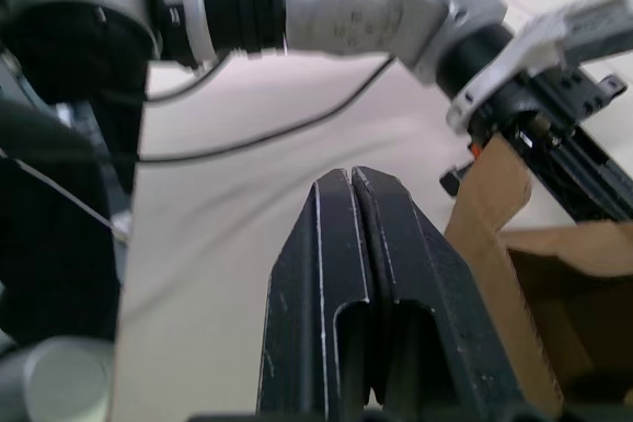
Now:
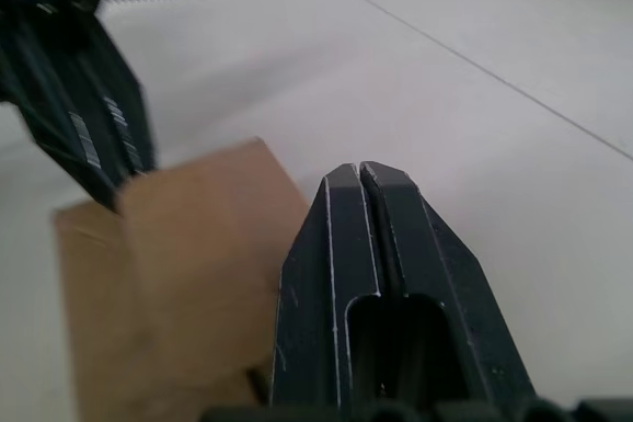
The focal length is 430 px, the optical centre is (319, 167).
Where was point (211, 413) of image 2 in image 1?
on the gripper
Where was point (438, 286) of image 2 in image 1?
on the gripper
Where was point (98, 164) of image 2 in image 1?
moved
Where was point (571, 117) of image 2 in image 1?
out of view
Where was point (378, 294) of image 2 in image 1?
on the gripper
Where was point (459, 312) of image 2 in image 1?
on the gripper
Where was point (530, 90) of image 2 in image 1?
out of view
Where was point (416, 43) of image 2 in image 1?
out of view
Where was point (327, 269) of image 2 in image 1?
on the gripper
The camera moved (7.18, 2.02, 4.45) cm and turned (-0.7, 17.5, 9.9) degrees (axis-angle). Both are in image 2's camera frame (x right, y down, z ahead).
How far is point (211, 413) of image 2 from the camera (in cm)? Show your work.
Match in image 1: it moves with the camera, so can't triangulate
Estimated depth ≈ 4.7 cm
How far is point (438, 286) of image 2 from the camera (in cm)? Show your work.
Match in image 1: it moves with the camera, so can't triangulate
Estimated depth ≈ 6.0 cm
